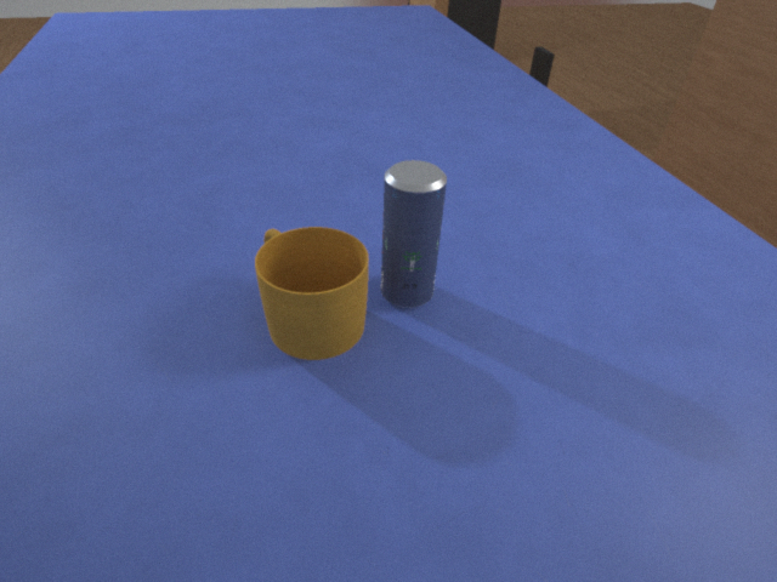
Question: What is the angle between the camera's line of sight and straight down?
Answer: 50 degrees.

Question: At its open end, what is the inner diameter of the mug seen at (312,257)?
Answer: 0.091 m.

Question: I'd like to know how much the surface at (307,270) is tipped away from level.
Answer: 87 degrees.

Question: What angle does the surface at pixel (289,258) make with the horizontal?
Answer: 88 degrees.

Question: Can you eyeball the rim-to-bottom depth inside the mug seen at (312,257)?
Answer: 0.076 m.

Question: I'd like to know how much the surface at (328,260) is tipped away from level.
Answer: 88 degrees.

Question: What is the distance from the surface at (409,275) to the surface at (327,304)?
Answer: 0.098 m.

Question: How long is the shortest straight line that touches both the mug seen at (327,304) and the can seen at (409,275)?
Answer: 0.025 m.

